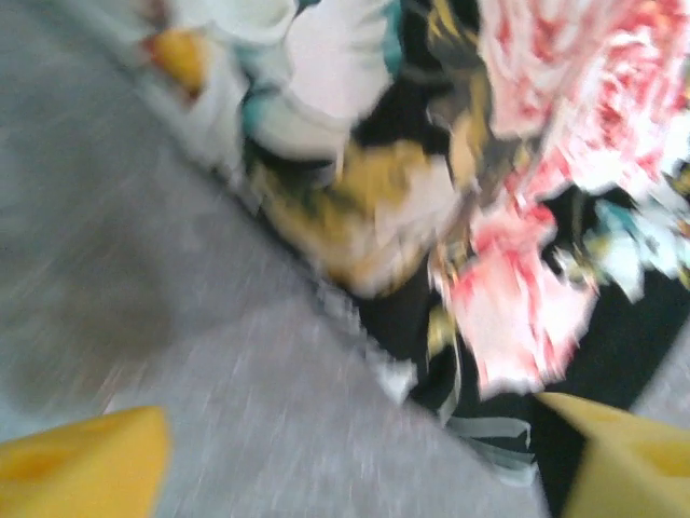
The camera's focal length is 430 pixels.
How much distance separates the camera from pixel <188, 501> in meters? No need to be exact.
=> 0.12
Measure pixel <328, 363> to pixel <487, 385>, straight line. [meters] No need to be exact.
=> 0.05
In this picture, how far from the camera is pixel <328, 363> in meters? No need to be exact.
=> 0.13
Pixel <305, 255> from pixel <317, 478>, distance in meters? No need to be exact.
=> 0.10
